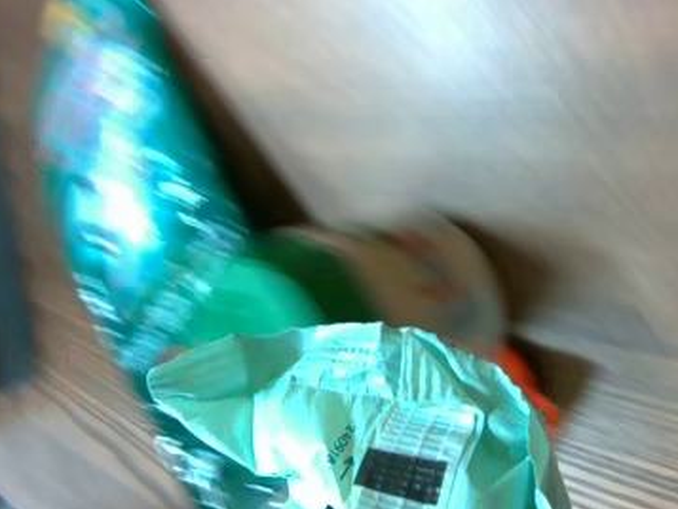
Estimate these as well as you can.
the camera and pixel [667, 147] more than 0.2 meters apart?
no
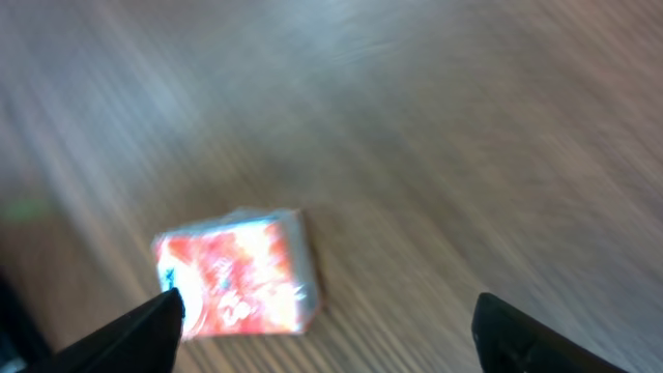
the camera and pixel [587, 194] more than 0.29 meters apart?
no
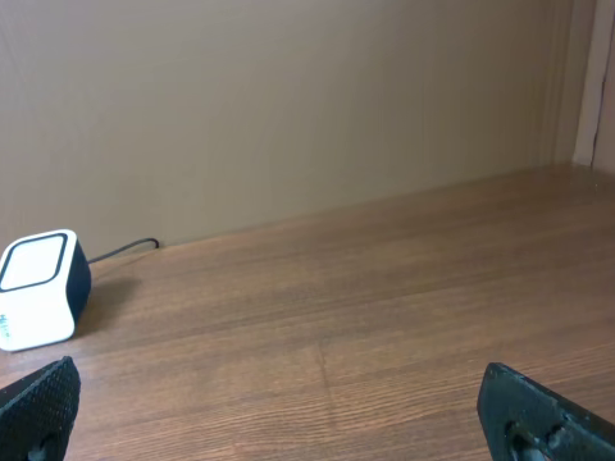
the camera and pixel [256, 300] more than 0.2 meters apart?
yes
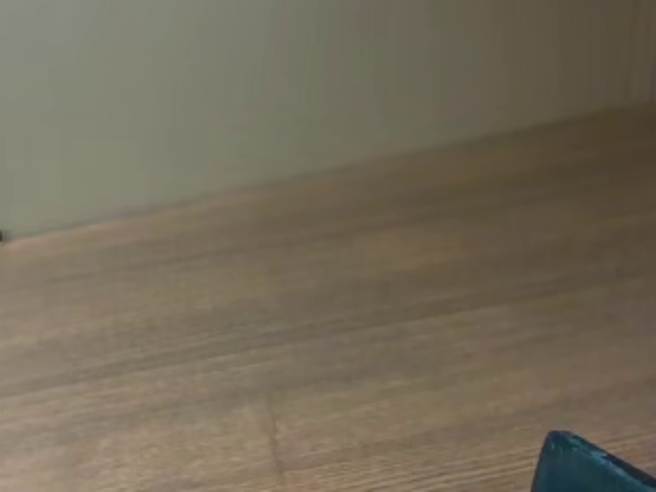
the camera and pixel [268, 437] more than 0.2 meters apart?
yes
